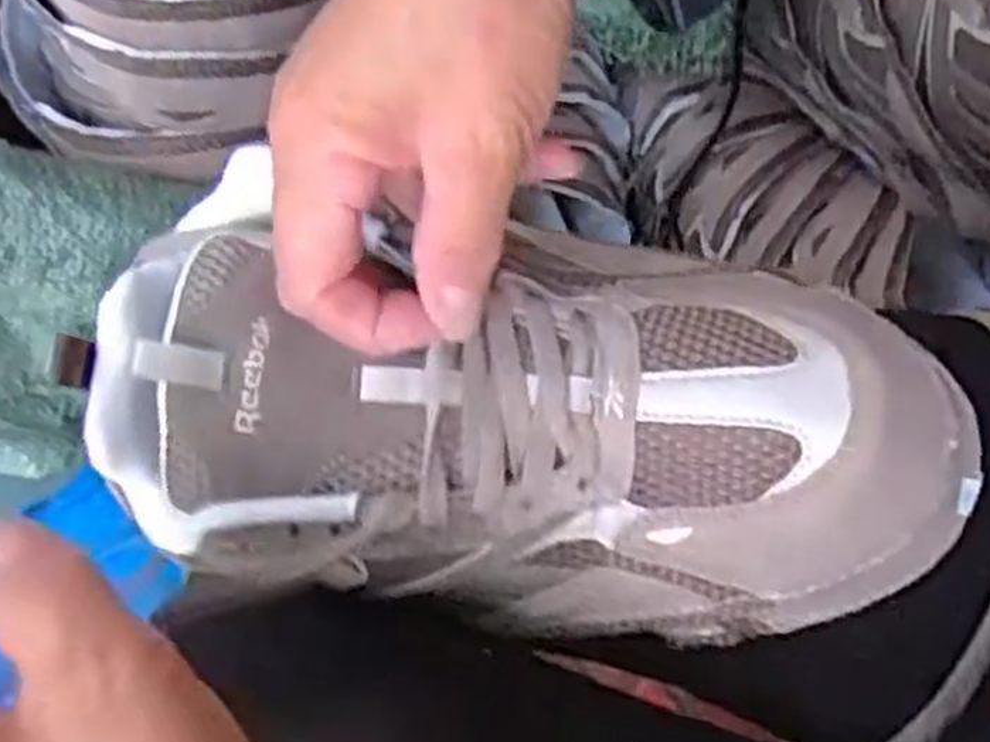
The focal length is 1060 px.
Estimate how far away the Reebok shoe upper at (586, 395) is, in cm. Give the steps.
Endpoints: (96, 333), (959, 542)
True size ≈ 26.3 cm
Size in the image = √((959 − 96)² + (542 − 333)²) = 888 px
Distance = focal length × true size ÷ size in the image = 1060 × 26.3 ÷ 888 = 31.4 cm
